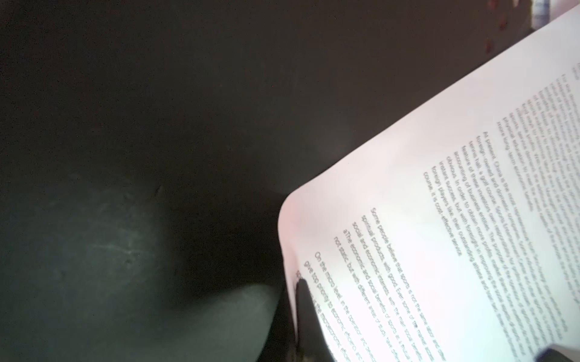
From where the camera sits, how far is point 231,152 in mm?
85

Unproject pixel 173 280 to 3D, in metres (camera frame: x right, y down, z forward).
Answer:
(-0.051, 0.041, 0.088)

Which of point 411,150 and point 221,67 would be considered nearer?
point 221,67

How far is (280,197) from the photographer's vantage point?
9.8cm

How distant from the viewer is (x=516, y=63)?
12.9cm

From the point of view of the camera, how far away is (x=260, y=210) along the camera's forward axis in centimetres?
9.6

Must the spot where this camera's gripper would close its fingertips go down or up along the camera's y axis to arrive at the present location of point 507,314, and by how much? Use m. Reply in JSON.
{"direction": "down", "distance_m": 0.035}

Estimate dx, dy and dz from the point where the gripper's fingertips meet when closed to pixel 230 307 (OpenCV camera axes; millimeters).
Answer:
(-30, 10, 7)

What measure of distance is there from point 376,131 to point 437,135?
40 millimetres

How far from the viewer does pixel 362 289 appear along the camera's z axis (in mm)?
111

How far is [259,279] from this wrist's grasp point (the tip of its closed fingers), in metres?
0.018

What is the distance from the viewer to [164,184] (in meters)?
0.078

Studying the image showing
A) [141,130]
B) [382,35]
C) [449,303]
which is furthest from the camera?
[449,303]

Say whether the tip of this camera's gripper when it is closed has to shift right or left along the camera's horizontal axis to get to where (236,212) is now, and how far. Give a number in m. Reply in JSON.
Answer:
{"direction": "left", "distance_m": 0.024}

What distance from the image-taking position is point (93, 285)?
0.077 meters

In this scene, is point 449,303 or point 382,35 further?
point 449,303

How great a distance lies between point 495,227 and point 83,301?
217 mm

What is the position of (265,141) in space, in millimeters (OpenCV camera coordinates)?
(-11, -15, 89)

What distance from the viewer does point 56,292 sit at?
2.87 inches

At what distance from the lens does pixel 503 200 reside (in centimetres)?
13.1

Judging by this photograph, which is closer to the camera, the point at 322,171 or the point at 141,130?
the point at 141,130

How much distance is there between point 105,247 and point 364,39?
136 mm

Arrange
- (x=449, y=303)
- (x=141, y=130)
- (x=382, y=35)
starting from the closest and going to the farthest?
1. (x=141, y=130)
2. (x=382, y=35)
3. (x=449, y=303)

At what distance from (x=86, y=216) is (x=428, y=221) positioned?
0.160 m

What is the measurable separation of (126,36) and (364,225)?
0.122 m

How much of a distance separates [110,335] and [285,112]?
113 millimetres

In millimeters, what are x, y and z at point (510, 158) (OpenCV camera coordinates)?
(141, -12, 131)
